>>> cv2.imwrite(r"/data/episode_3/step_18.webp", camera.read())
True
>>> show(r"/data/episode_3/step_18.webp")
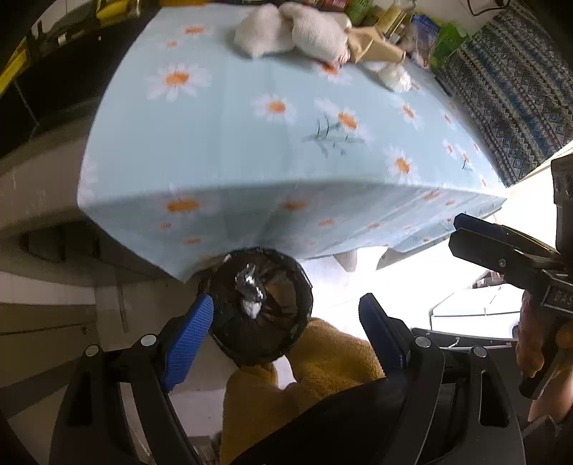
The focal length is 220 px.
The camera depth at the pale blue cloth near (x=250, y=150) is 6.0in.
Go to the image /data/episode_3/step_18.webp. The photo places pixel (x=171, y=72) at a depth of 5.8in.
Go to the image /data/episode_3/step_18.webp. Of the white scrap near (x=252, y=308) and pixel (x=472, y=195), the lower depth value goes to pixel (x=472, y=195).
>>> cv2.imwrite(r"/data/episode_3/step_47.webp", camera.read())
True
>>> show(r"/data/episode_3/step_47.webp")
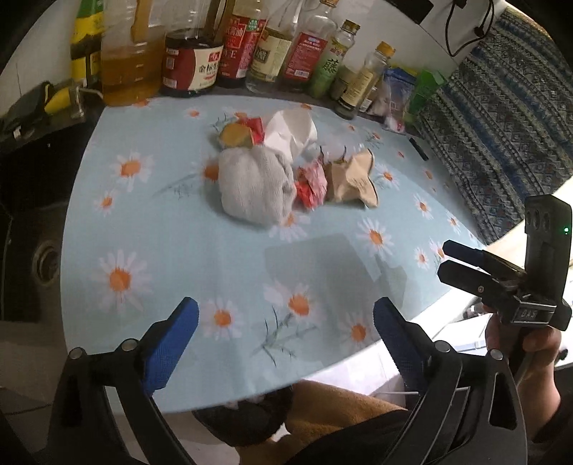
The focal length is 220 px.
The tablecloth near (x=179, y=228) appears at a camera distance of 7.9in.
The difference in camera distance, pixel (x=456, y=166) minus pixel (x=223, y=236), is 12.0in.
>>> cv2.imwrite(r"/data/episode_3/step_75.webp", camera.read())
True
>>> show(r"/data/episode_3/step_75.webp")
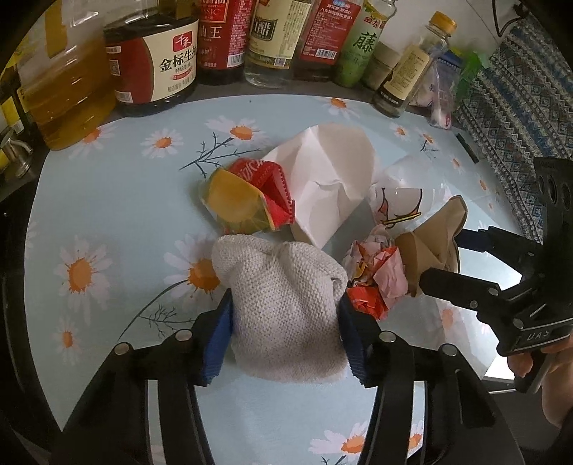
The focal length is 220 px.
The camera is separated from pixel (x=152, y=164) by 6.1in.
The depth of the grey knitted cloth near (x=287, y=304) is 3.8in.
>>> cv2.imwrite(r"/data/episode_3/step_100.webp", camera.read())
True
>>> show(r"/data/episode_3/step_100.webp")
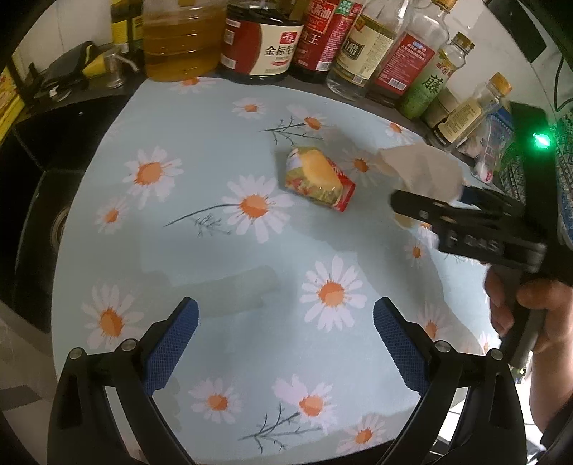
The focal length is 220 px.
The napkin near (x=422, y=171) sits 6.6in from the camera.
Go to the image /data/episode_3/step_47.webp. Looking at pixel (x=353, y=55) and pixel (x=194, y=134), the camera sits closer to pixel (x=194, y=134).
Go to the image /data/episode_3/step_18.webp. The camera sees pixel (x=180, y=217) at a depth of 7.0in.
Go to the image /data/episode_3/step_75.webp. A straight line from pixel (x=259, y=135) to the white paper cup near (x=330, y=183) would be 3.8in long.
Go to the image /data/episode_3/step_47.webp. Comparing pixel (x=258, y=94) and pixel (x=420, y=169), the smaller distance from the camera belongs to pixel (x=258, y=94).
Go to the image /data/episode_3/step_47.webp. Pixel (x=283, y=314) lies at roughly 7.9in from the camera.
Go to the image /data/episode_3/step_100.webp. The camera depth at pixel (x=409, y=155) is 6.7in.
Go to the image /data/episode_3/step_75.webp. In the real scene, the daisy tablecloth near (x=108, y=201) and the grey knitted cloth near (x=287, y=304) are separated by 6.4in, point to point.
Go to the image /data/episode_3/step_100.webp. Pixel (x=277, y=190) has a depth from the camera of 7.7in.
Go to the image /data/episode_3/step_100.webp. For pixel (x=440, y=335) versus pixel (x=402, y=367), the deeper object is pixel (x=440, y=335).
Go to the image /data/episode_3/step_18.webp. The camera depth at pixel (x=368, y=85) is 9.4in.
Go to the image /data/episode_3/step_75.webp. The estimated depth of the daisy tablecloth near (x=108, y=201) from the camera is 5.3in.
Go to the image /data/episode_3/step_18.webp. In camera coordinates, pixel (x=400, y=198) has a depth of 9.7in.
